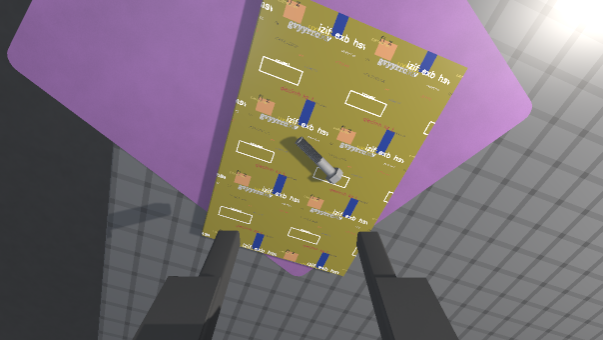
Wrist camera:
The bolt at pixel (320,161) appears at a camera distance of 21.8 centimeters.
The Euclidean distance from the bolt at pixel (320,161) to the book at pixel (337,110) measures 4.1 centimeters.
Checking point (58,198) against the book at pixel (337,110), the farther from the camera turns out to be point (58,198).
Point (52,164) lies at roughly 118.7 centimeters from the camera.
The distance from the camera to point (474,231) comes out to 26.9 centimeters.
Between point (61,215) and point (224,65), the greater distance from the camera belongs to point (61,215).
